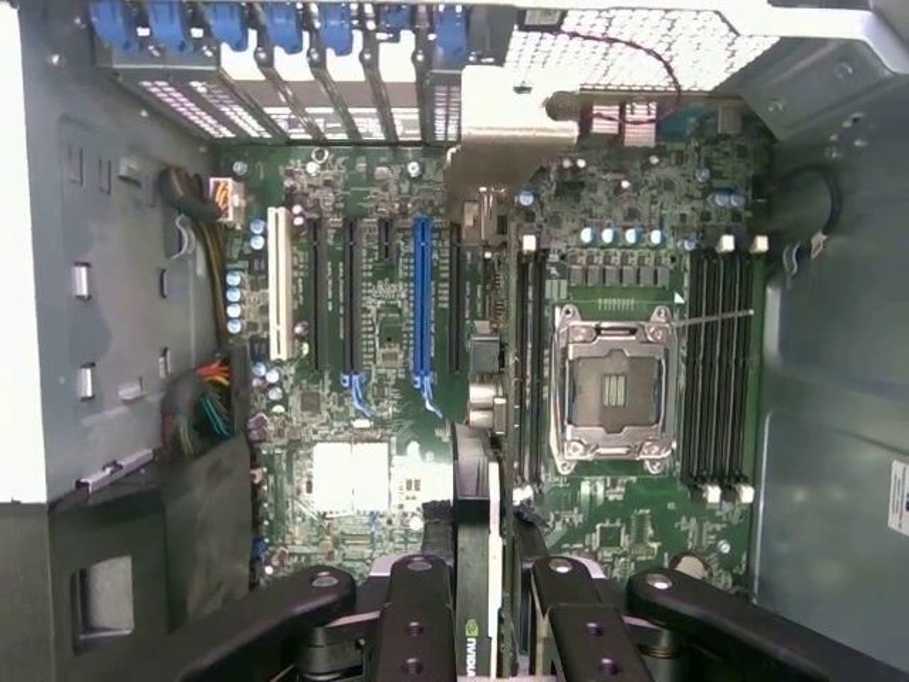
Given that the motherboard near (389, 316) won't move, must the processor socket go left or right to reach it? Left
Suppose the fingers open to 40 mm. Is the processor socket narrow enough to slip between them? Reply YES or NO. NO
